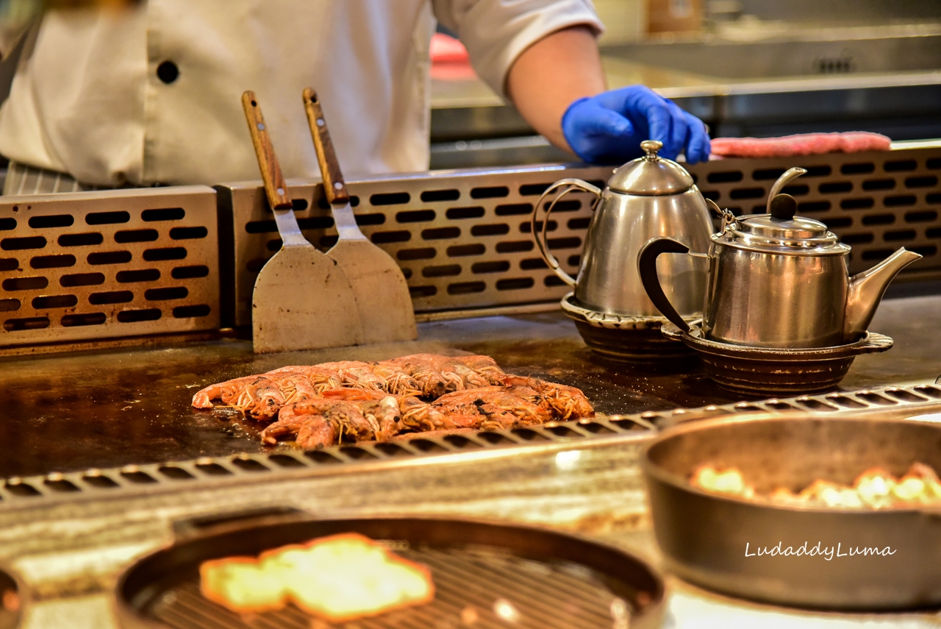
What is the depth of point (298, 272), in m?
2.186
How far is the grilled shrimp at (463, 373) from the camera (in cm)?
205.9
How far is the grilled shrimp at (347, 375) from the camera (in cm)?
207.3
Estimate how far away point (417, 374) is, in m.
2.064
